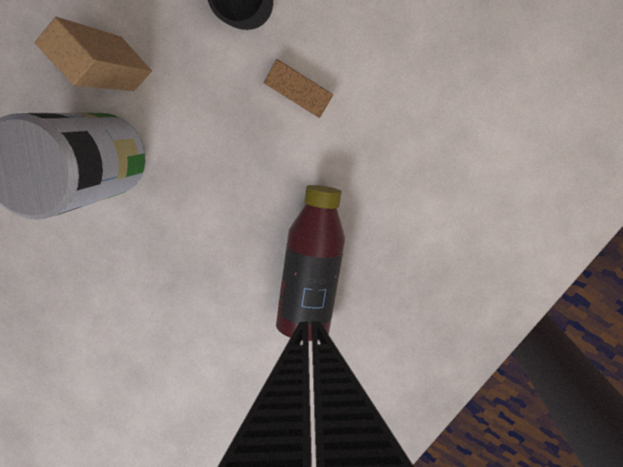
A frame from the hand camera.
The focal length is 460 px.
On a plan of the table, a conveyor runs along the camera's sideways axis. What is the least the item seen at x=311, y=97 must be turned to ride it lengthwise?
31°

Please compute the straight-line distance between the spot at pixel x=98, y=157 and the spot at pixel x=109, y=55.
7.6 cm

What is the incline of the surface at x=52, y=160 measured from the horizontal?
0°

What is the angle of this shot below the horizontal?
74°

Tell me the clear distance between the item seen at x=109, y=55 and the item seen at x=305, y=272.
16.6 cm

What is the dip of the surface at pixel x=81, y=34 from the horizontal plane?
90°

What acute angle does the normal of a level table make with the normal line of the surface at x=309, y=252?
6°

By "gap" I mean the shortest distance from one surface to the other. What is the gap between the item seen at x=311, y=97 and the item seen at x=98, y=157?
12.4 cm

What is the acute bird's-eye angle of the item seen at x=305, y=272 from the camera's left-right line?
82°

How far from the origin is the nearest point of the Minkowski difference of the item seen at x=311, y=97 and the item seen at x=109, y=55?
10.1 cm

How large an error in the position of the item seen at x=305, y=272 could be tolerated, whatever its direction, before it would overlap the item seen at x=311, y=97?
5.6 cm

